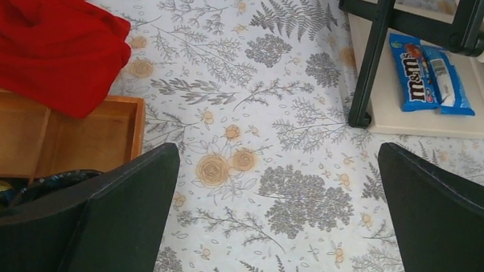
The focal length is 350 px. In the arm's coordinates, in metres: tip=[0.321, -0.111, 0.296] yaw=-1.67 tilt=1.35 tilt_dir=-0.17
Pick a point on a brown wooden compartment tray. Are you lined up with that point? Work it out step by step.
Brown wooden compartment tray: at (10, 138)
Where the gripper would land if it went straight down: (200, 225)
Gap right in the picture ≈ -0.209 m
Gap up in the picture ≈ 0.076 m
Picture right, in the arm's axes = (cos(yaw), sin(yaw)) = (cos(-1.67), sin(-1.67)) = (-0.099, -0.995)
Picture up, in the arm's axes = (-sin(yaw), cos(yaw)) = (0.995, -0.099)
Move = gap right * picture right + gap up * picture up = -0.209 * (-0.099, -0.995) + 0.076 * (0.995, -0.099) = (0.096, 0.200) m
Target = tip + move = (0.321, -0.111) + (0.096, 0.200) = (0.417, 0.089) m
Distance to move = sqrt(0.096^2 + 0.200^2) = 0.222 m
Lined up (within 0.02 m)? 0.222 >= 0.02, so no
